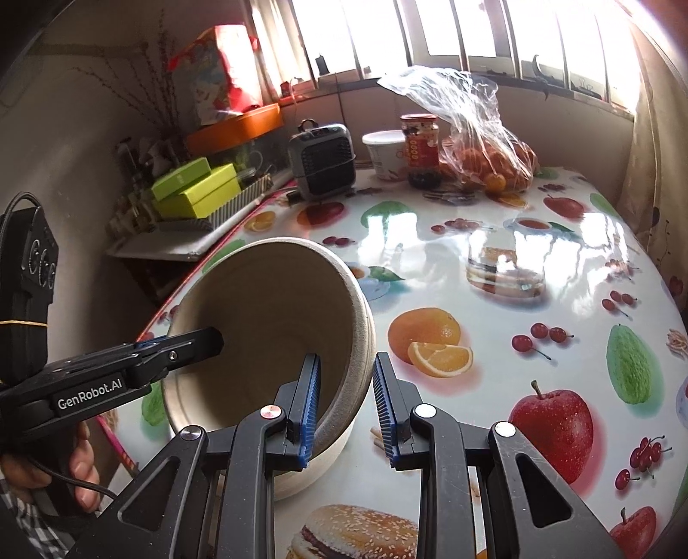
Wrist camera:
Pixel (207, 130) has a depth from the camera of 0.567 m.
In camera coordinates, pixel (202, 453) has a depth of 0.059 m.
The camera's distance to pixel (195, 236) comes out to 0.529 m.
The real-world distance between pixel (202, 453) and pixel (207, 130) is approximately 0.788 m.
